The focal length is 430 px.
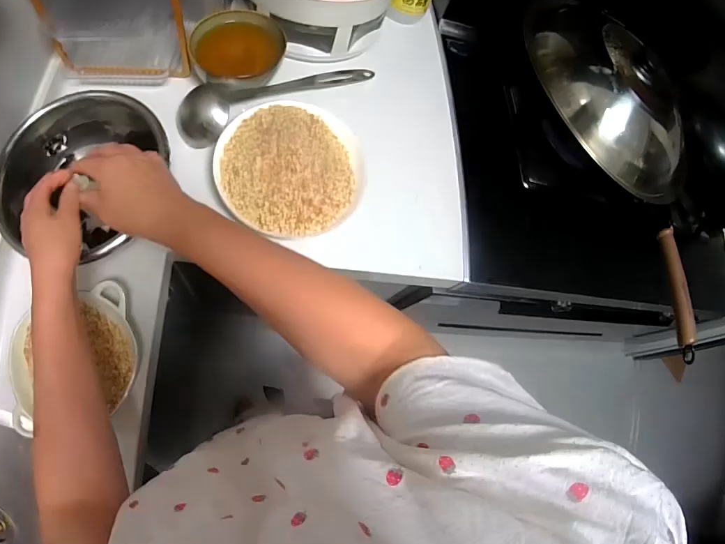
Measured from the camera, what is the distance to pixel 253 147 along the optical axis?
20.34 inches

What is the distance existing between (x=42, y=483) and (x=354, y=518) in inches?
9.87

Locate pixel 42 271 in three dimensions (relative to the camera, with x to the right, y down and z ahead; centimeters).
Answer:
(-26.5, 0.0, 28.7)

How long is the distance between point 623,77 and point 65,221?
0.730 metres

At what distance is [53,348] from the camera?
270 millimetres

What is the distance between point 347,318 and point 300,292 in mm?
38

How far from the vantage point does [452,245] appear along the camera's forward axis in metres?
0.615

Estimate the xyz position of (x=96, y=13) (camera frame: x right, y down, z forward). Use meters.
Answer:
(-0.356, -0.382, 0.449)

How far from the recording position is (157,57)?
21.76 inches

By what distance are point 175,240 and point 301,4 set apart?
17.60 inches

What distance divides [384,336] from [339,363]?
0.038 m

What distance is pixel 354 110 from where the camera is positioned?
24.84 inches

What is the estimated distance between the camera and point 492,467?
0.181 m

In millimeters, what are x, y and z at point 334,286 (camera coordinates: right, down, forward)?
(-20, 11, 311)

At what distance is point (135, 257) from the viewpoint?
48.9 centimetres

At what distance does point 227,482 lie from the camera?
276 mm

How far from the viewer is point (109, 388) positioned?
0.406 meters
